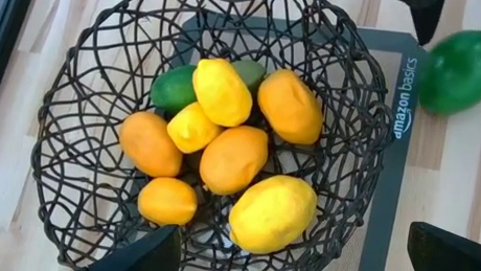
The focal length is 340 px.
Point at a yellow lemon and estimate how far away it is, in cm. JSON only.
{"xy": [222, 91], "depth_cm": 30.2}
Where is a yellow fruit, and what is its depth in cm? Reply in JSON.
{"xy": [273, 212], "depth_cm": 29.1}
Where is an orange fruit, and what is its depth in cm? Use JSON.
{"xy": [154, 155], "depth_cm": 34.3}
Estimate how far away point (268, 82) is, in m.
0.317
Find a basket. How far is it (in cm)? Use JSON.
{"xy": [277, 26], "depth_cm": 40.7}
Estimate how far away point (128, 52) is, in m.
0.435
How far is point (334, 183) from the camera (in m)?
0.356
